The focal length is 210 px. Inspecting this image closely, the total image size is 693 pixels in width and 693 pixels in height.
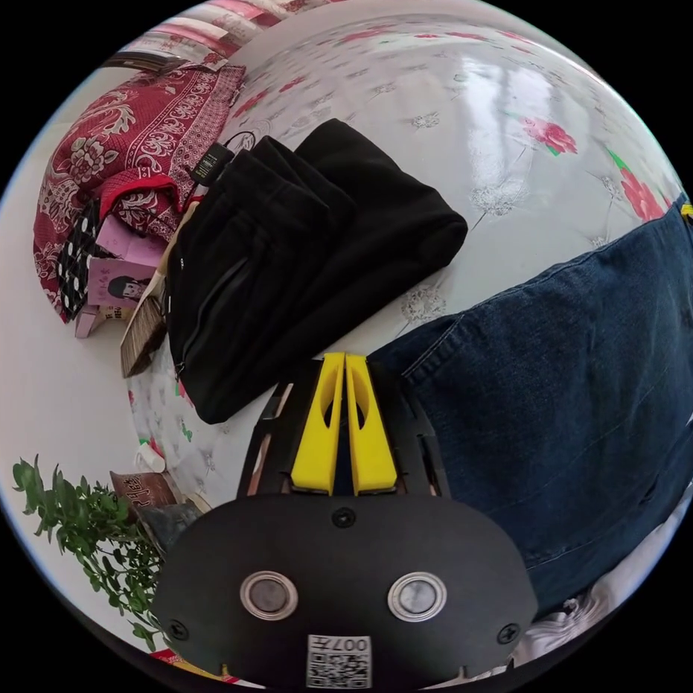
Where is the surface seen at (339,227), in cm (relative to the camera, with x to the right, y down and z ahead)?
(-0.7, -10.5, 16.8)

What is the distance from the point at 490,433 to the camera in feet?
0.413

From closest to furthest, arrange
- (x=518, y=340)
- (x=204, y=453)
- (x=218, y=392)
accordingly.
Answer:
1. (x=518, y=340)
2. (x=218, y=392)
3. (x=204, y=453)

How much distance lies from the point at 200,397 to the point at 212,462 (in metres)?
0.195

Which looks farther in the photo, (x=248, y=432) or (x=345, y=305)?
(x=248, y=432)

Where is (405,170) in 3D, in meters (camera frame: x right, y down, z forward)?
(0.062, -0.189, 0.173)

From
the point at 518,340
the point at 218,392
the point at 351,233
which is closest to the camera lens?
the point at 518,340

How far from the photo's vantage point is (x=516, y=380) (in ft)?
0.389

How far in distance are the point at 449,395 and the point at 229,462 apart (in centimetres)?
34.3

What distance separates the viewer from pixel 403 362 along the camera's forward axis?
0.152m

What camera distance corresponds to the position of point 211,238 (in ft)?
0.631

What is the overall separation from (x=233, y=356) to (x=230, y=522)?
0.607 ft

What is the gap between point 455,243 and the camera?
13.4 centimetres

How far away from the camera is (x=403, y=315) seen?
6.86 inches

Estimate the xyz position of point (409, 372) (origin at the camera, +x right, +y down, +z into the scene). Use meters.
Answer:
(0.047, 0.019, 0.151)

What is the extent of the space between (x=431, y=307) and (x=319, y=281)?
9.7cm

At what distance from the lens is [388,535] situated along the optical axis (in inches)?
1.56

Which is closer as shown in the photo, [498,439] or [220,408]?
[498,439]

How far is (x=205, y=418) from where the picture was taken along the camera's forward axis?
23.4 cm

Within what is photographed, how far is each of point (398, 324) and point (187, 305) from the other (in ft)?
0.809

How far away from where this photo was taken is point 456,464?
0.449 ft

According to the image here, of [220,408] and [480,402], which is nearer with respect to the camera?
[480,402]

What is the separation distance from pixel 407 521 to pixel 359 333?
16.0 centimetres
